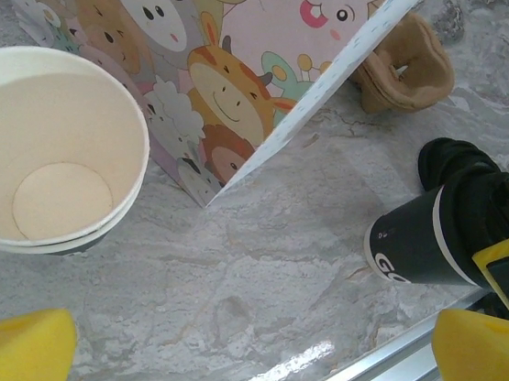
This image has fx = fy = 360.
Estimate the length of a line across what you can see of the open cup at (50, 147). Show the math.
Actual span: about 8.9 cm
Edge pixels: (50, 48), (50, 253)
Span in the image = 253 - 48 = 205 px
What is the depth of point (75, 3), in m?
0.21
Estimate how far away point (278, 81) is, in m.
0.15
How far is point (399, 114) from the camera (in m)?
0.41
